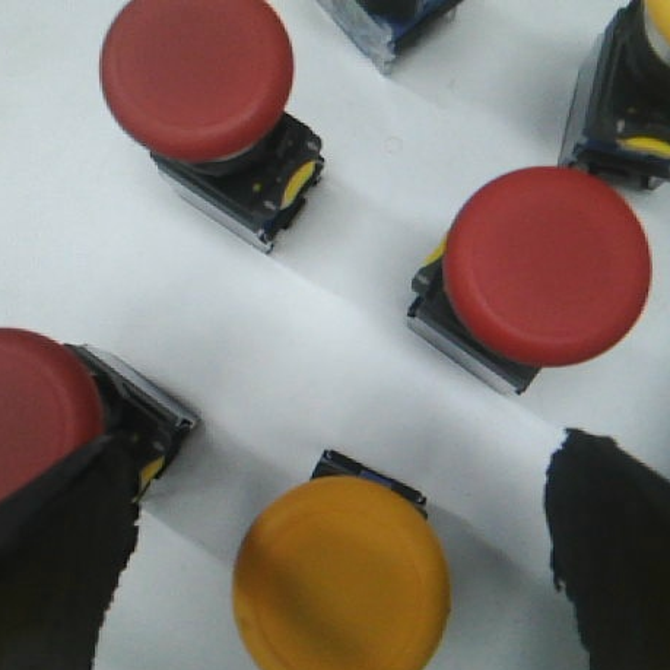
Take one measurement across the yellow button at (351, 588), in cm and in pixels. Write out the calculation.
Real span ~ 3.8 cm
Endpoints: (234, 588), (448, 588)
Span in pixels = 448 - 234 = 214 px
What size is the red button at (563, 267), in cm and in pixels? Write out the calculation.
Real span ~ 3.8 cm
Endpoints: (444, 267), (650, 267)
Span in pixels = 650 - 444 = 206 px
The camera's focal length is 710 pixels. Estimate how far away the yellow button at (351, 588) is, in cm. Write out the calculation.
Depth = focal length * real span / span in pixels = 710 * 3.8 / 214 = 12.6 cm
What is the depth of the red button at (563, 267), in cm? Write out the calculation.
Depth = focal length * real span / span in pixels = 710 * 3.8 / 206 = 13.1 cm
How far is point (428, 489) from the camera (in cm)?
20.0
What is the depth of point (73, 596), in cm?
9.7
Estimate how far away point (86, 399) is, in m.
0.132
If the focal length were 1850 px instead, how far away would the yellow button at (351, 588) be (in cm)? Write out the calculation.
Depth = focal length * real span / span in pixels = 1850 * 3.8 / 214 = 32.9 cm
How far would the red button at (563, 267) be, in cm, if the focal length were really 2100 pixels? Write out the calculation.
Depth = focal length * real span / span in pixels = 2100 * 3.8 / 206 = 38.7 cm
